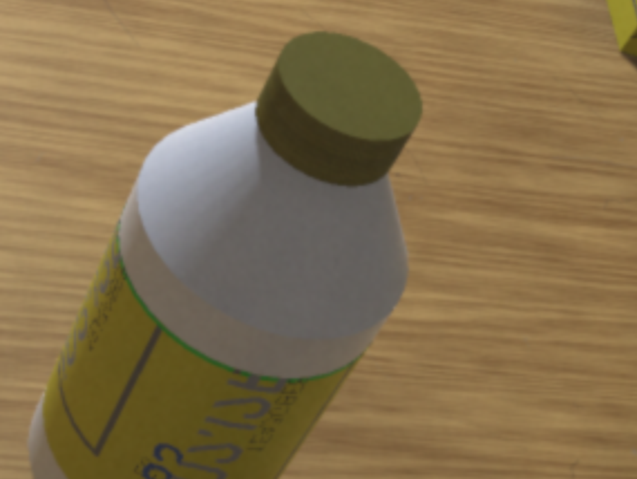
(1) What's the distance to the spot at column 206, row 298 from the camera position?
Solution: 29.3 cm.
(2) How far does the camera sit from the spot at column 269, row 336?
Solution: 29.5 cm.
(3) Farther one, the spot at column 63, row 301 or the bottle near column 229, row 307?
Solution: The spot at column 63, row 301.
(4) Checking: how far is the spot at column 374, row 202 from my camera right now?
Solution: 29.8 cm.
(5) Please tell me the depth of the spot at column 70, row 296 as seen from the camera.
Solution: 40.4 cm.
